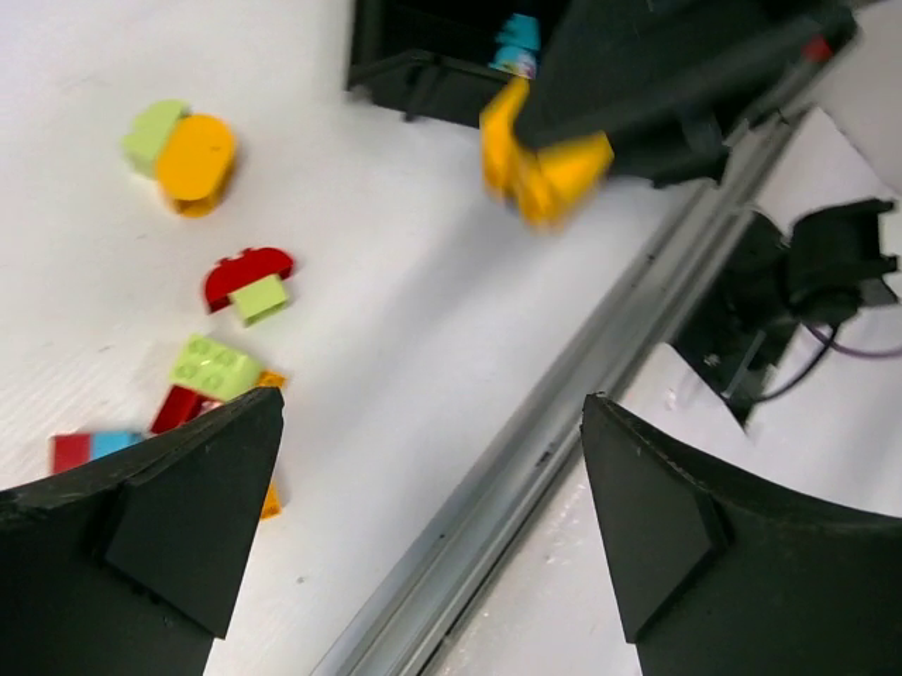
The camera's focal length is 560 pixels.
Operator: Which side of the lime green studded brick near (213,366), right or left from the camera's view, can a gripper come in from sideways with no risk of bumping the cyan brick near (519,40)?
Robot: left
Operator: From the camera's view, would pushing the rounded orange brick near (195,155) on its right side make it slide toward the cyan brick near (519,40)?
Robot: no
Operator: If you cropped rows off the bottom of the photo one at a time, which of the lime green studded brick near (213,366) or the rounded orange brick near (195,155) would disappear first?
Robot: the lime green studded brick
